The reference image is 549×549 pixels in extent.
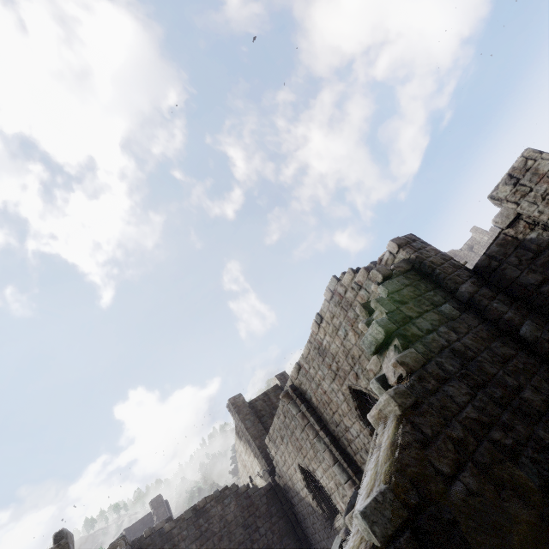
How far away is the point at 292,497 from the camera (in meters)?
18.0

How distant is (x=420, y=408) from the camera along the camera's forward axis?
14.3 ft

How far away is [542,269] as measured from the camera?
6.65 metres

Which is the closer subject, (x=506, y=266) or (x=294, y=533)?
(x=506, y=266)

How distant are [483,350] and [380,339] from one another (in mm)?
2169

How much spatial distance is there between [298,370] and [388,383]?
360 inches

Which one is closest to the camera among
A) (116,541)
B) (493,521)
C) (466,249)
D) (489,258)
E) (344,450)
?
(493,521)

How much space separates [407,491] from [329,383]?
925cm

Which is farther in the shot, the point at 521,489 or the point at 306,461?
the point at 306,461

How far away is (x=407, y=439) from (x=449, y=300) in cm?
423

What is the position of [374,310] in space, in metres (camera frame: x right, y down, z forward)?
(2.46, 0.90, 6.75)

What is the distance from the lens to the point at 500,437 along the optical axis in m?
4.23

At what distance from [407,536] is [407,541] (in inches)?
1.7

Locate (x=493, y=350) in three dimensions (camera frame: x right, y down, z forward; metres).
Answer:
(4.60, 1.59, 5.76)

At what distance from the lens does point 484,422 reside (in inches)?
173

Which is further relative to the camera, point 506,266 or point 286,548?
point 286,548

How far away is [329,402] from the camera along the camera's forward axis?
41.4 feet

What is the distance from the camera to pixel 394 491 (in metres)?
3.36

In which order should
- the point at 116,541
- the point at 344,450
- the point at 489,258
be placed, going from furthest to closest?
the point at 116,541 > the point at 344,450 > the point at 489,258

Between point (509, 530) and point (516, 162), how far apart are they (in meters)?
7.31

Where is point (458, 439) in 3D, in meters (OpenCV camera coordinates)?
(2.72, 2.44, 4.06)

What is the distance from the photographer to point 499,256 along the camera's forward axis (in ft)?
23.7

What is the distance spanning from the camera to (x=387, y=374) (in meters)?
5.23
